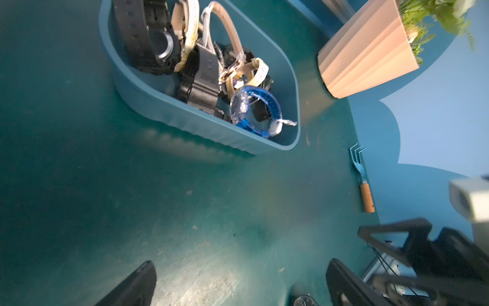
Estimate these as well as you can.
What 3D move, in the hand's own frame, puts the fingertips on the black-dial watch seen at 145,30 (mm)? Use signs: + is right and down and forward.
-82, -116, 114
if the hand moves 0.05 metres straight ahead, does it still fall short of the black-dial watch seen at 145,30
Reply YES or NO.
YES
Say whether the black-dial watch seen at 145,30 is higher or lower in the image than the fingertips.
higher
